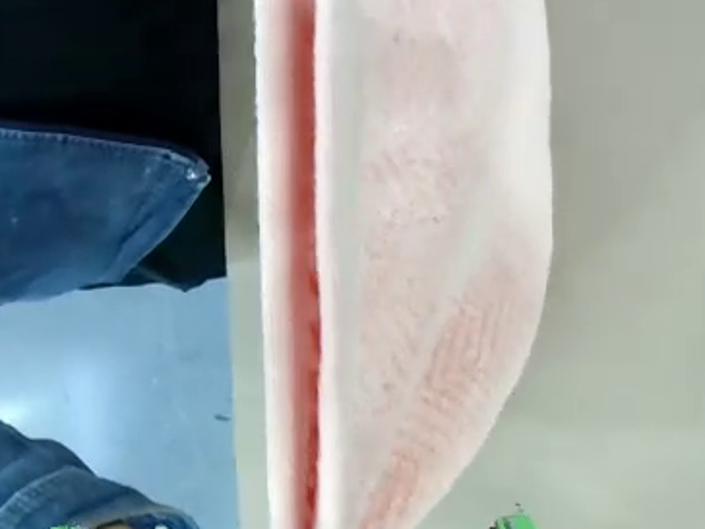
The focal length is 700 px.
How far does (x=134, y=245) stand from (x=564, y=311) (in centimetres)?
35.9

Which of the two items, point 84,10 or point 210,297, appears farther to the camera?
point 210,297

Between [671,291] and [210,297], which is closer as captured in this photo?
[671,291]

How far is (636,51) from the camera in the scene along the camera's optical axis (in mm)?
474

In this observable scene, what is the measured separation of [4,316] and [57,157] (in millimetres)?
2025

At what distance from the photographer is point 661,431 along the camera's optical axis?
0.496m

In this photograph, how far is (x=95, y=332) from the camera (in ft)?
6.614

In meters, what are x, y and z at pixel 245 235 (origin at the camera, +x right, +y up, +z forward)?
(-0.099, 0.028, 0.647)

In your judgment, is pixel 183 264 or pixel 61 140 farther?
pixel 183 264

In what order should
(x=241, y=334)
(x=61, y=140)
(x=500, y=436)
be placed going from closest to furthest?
(x=61, y=140) → (x=500, y=436) → (x=241, y=334)

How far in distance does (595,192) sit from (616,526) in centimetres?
26.5

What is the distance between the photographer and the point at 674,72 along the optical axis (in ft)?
1.519

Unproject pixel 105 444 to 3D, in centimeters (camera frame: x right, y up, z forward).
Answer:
(-77.7, -56.0, 206.5)

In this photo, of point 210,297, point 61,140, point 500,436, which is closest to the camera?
point 61,140

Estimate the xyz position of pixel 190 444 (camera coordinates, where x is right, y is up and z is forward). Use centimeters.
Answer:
(-45.5, -50.5, 189.7)

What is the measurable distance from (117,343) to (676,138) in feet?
5.900

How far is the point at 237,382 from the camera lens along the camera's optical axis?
2.195 feet

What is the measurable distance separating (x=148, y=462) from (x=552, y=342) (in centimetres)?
173.3

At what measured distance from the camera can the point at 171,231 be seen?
61.4 cm

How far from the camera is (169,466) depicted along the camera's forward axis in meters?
1.951

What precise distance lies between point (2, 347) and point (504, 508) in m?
2.177

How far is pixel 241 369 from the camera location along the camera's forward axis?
666 millimetres

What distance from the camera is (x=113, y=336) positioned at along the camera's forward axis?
1980 mm
